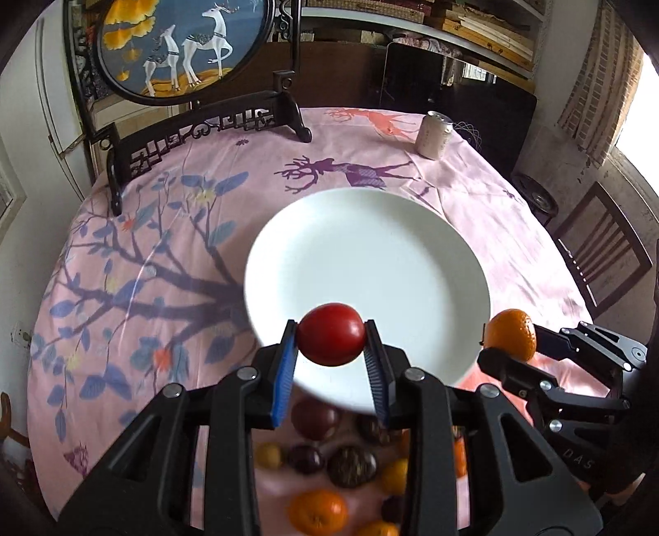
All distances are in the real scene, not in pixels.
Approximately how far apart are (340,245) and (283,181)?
0.143 m

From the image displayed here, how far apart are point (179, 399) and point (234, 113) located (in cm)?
47.2

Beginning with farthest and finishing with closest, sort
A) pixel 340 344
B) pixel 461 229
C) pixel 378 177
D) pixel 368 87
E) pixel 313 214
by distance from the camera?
pixel 368 87 > pixel 378 177 > pixel 461 229 > pixel 313 214 > pixel 340 344

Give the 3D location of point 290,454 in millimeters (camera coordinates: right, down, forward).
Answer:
(-30, 146, 150)

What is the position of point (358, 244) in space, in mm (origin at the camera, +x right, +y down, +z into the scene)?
(34, -20, 291)

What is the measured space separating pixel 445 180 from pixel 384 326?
297 mm

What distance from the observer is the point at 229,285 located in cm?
25.1

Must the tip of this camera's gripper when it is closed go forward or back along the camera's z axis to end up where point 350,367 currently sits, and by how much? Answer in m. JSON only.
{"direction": "forward", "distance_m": 0.078}

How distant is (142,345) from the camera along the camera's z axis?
19.9 centimetres

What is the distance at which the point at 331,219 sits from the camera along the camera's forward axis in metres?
0.301

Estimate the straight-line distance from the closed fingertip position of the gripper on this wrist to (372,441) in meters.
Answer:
0.119

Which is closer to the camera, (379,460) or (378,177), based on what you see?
(379,460)

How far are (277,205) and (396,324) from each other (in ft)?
0.680

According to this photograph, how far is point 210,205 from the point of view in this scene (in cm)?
31.7

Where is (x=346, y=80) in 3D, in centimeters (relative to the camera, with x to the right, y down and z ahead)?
(7.5, -79.4, 90.6)

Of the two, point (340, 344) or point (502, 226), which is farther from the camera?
point (502, 226)

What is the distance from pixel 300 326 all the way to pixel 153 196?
37.1 cm

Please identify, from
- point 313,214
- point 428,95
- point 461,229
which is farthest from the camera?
point 428,95

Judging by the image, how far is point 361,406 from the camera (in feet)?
0.539

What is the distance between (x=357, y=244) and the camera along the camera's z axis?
292mm

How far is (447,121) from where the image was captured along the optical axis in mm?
397

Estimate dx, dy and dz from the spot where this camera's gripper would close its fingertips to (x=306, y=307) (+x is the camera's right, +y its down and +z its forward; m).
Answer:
(-0.022, 0.009, 0.109)

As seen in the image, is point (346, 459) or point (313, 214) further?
point (313, 214)

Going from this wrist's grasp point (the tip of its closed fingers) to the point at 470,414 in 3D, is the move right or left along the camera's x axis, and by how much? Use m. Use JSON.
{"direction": "right", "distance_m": 0.047}

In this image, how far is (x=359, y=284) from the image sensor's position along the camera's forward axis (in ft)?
0.856

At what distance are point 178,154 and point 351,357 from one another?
19.05 inches

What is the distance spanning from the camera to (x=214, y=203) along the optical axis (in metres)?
0.319
